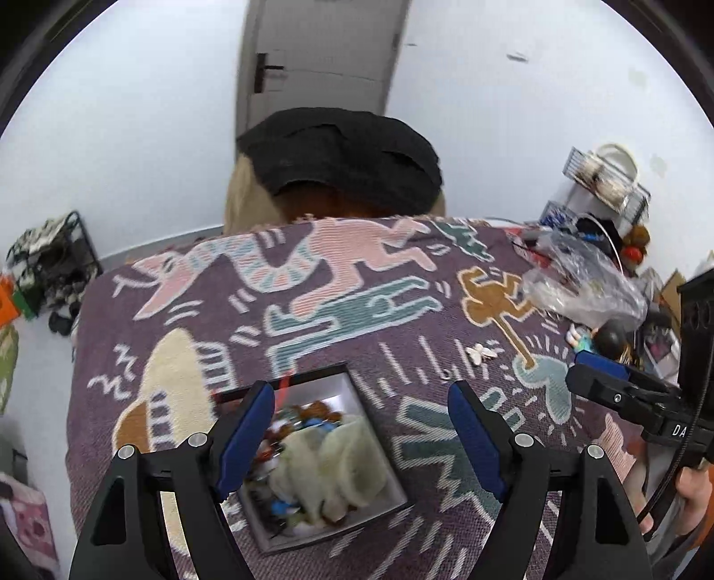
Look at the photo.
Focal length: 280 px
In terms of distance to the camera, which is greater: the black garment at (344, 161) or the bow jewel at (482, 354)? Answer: black garment
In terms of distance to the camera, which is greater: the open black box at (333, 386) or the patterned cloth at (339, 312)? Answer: patterned cloth
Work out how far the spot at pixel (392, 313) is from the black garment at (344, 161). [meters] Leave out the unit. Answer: 0.388
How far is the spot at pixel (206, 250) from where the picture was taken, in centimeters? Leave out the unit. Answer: 32.0
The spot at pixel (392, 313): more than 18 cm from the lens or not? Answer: Yes.
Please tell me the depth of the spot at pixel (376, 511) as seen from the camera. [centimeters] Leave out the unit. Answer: 14.8
